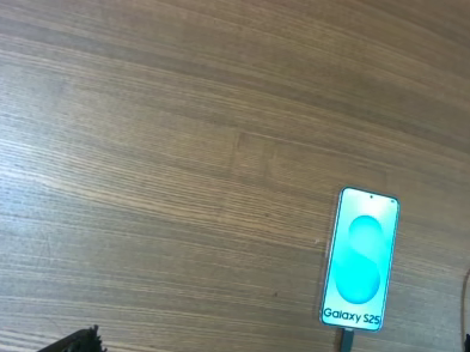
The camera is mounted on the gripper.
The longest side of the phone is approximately fifteen centimetres.
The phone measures seven centimetres across.
